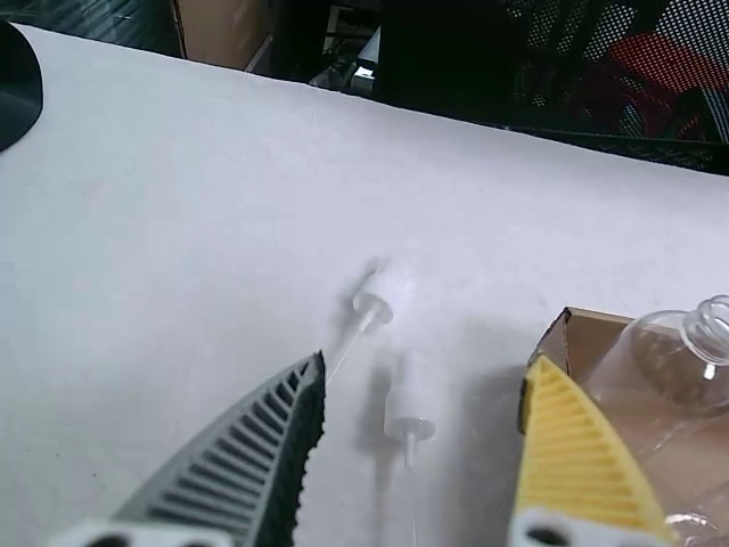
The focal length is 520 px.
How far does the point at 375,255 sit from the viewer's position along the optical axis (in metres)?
0.291

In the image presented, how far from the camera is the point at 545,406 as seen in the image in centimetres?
12.6

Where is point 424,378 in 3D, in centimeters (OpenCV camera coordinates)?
(3.2, 5.0, 23.5)

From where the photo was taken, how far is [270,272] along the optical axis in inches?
10.79

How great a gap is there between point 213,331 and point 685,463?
0.226m

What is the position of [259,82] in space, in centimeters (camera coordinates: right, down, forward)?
(-7.0, -13.6, 37.8)

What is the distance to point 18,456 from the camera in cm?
20.4

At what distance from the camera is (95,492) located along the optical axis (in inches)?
7.93

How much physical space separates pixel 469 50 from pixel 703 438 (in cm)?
41.9

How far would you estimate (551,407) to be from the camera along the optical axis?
12.5 cm

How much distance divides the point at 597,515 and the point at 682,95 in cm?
63.0

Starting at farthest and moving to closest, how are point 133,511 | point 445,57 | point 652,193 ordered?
point 445,57 → point 652,193 → point 133,511

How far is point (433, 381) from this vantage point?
248 millimetres

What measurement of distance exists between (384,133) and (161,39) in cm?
52.0

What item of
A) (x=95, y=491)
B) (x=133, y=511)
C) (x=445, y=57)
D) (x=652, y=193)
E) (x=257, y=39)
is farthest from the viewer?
(x=257, y=39)

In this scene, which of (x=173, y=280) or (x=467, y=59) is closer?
(x=173, y=280)

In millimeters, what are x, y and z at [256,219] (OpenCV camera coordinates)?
(-56, -29, 294)

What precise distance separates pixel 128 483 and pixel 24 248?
0.439 ft

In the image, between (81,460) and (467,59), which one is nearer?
(81,460)

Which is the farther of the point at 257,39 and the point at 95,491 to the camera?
the point at 257,39

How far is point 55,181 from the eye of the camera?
290 millimetres

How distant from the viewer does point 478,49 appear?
529 millimetres

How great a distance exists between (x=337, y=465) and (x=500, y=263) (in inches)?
5.91
